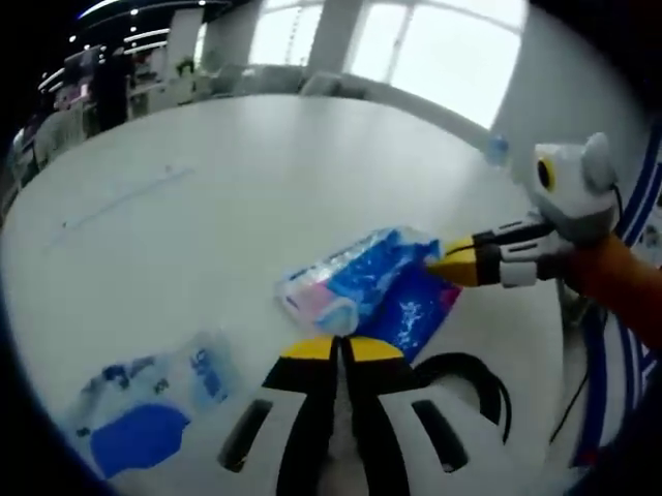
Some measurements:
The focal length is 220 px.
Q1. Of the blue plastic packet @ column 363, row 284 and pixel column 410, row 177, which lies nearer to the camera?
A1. blue plastic packet @ column 363, row 284

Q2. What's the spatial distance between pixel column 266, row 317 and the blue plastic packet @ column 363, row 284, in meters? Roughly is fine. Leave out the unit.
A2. 0.07

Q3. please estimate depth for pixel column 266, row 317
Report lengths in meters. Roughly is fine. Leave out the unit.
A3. 0.14

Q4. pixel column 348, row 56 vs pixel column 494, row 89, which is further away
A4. pixel column 348, row 56

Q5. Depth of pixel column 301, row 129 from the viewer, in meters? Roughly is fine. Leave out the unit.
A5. 0.45

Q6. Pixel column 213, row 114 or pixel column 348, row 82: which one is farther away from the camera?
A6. pixel column 348, row 82

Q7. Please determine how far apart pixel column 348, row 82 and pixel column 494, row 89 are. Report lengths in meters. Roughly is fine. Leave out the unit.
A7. 1.64

